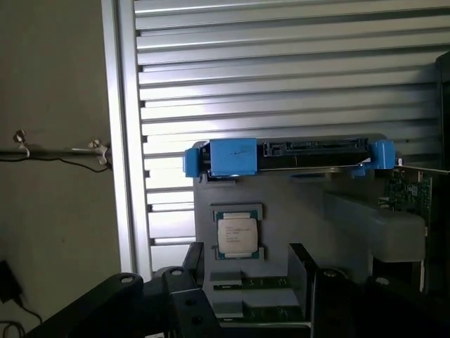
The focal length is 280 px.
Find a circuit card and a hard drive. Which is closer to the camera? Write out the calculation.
Circuit card: at (408, 194), depth ≈ 24.8 cm
Hard drive: at (287, 156), depth ≈ 15.8 cm
Compare the depths: 15.8 < 24.8
Closer: hard drive
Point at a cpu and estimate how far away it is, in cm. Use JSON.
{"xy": [238, 234], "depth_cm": 29.6}
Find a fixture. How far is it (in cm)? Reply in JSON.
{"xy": [295, 210], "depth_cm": 30.8}
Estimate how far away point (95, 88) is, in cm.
114.5
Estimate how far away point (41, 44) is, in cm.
115.5
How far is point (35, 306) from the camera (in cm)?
120.6
